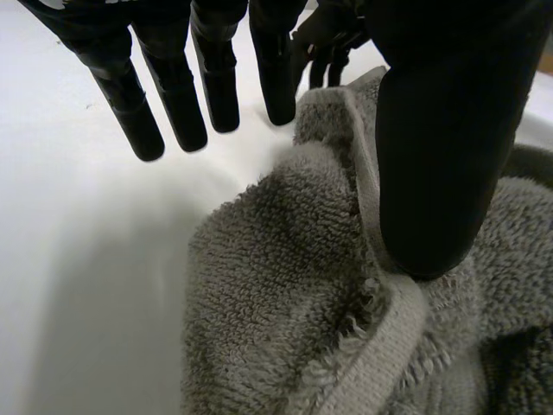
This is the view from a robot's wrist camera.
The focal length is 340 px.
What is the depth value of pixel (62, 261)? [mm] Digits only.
277
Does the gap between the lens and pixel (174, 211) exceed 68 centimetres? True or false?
False.
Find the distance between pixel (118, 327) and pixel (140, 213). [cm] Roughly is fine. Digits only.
11
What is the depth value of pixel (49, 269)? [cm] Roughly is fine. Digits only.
27
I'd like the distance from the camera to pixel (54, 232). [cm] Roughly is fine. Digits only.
29
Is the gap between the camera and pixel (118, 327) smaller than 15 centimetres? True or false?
False.
